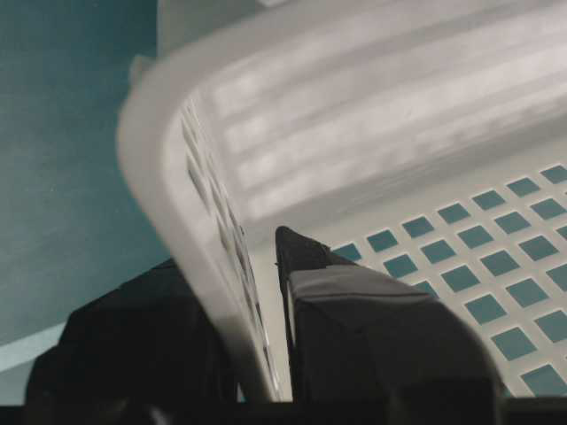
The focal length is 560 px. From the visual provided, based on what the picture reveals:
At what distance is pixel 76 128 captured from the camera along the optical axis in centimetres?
21.3

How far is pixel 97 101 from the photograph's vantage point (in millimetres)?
210

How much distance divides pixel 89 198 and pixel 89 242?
0.020 m

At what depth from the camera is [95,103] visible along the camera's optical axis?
21.0 centimetres

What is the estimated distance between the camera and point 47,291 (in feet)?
0.784

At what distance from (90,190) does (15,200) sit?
28 mm

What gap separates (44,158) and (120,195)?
3.3cm

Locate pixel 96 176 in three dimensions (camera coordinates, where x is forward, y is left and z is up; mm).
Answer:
(227, 69, 13)

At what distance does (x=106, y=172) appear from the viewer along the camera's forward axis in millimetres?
227

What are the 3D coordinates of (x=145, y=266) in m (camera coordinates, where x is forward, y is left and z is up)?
(0.247, 0.054, -0.026)

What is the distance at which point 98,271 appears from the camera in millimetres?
244

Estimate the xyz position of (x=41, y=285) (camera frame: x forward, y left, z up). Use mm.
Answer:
(236, 96, -33)

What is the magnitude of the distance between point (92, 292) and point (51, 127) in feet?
0.252

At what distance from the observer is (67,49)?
19.7 cm

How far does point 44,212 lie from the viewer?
226mm

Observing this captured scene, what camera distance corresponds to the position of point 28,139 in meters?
0.208

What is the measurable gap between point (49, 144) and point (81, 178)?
1.9 centimetres
